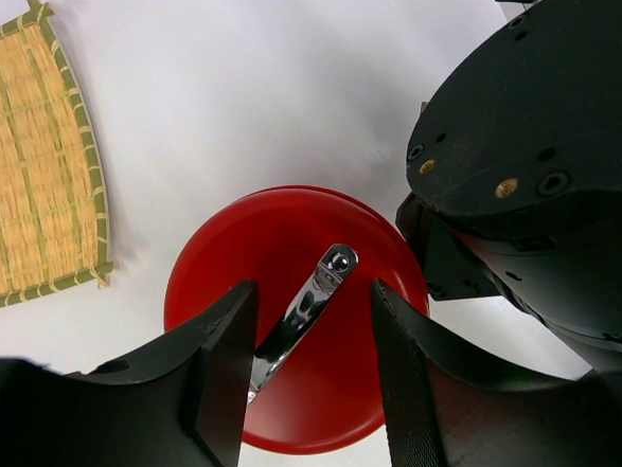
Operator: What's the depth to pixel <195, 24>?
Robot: From the viewpoint of this photo, pixel <195, 24> is 31.9 cm away.
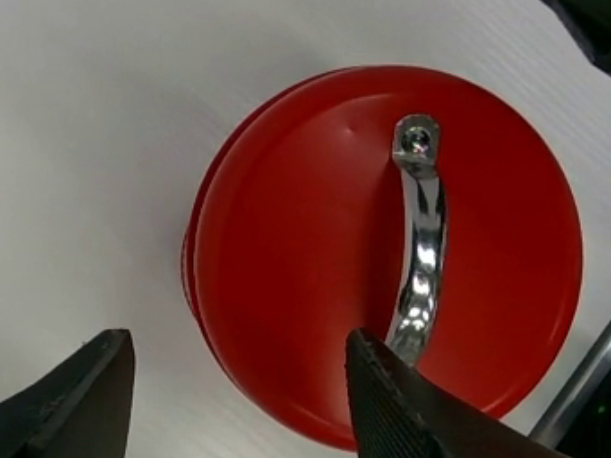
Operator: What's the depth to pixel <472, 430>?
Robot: From the viewpoint of this photo, pixel <472, 430> is 9.4 cm away.
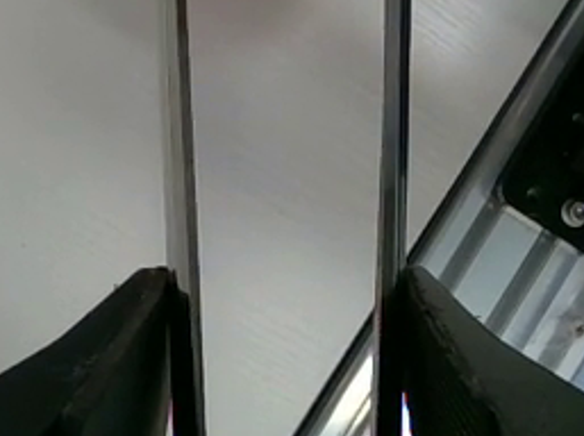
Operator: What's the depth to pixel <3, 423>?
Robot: From the viewpoint of this photo, pixel <3, 423> is 8.5 cm away.
